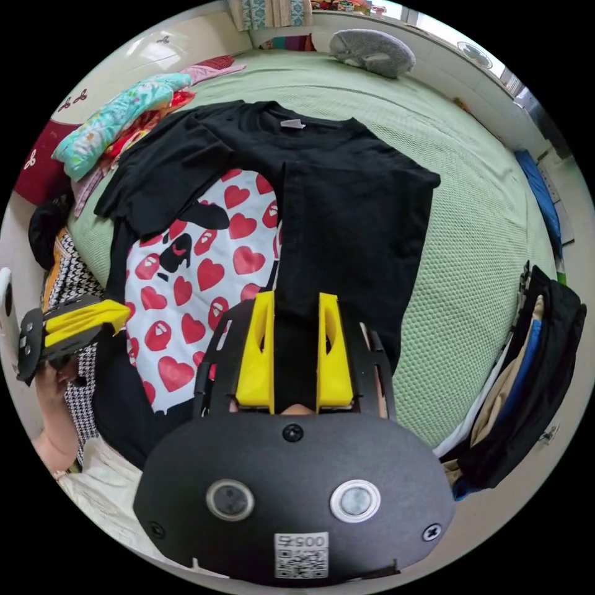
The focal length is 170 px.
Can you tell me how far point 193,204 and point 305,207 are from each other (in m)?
0.163

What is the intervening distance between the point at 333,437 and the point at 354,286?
15.2 cm

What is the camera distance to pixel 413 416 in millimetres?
157

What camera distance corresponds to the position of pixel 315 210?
0.181 meters

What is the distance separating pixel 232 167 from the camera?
19.6cm

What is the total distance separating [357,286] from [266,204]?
0.484ft

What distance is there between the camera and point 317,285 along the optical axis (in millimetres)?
177

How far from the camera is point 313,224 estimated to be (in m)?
0.181

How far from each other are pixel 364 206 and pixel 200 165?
251 mm

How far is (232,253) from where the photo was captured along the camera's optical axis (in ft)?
0.606

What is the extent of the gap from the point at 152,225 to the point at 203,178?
10.4 centimetres

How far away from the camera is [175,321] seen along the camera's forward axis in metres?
0.181

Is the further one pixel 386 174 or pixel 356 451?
pixel 386 174

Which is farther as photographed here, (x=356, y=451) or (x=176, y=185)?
(x=176, y=185)

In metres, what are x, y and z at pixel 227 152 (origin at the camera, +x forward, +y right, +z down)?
(0.184, -0.103, -0.215)

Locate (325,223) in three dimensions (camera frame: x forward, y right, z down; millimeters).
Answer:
(179, 29, -86)

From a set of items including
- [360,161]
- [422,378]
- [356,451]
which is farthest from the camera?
[360,161]

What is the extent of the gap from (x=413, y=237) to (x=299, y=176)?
15.8 centimetres

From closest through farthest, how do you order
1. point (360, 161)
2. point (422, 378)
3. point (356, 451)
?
point (356, 451) → point (422, 378) → point (360, 161)

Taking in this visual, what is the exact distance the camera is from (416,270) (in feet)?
0.561

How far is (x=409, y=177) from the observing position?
0.177 metres

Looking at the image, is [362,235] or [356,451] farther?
[362,235]

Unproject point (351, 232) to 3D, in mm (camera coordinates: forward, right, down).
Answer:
(176, 58, -75)
